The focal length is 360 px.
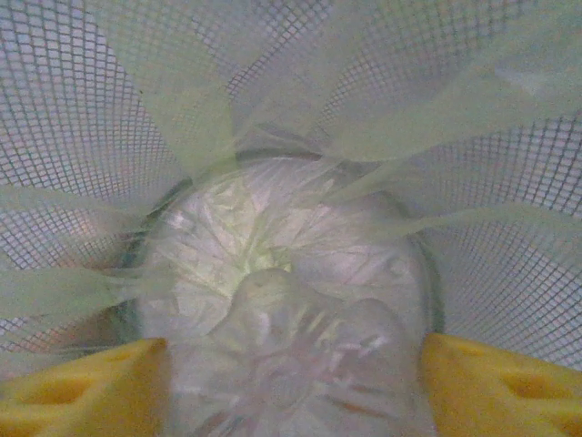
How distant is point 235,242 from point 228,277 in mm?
25

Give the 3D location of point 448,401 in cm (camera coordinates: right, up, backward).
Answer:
(3.5, -4.1, -7.8)

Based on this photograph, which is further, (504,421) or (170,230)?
(170,230)

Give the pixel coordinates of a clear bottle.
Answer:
(300, 364)

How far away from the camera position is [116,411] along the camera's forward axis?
0.068m

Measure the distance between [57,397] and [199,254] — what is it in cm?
18.2

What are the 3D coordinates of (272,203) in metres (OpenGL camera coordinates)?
(-0.014, 0.011, -0.254)

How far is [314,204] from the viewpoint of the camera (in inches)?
10.04

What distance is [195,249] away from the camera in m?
0.253

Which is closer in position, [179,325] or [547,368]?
[547,368]

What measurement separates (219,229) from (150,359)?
17.3 centimetres

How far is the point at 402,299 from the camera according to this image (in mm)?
247

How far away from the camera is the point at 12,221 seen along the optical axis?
0.146 metres

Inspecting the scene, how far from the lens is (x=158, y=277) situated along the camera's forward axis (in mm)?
250

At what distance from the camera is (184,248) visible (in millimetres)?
253

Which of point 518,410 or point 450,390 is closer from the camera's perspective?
point 518,410

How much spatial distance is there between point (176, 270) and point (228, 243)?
42mm

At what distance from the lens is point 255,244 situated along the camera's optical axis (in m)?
0.252
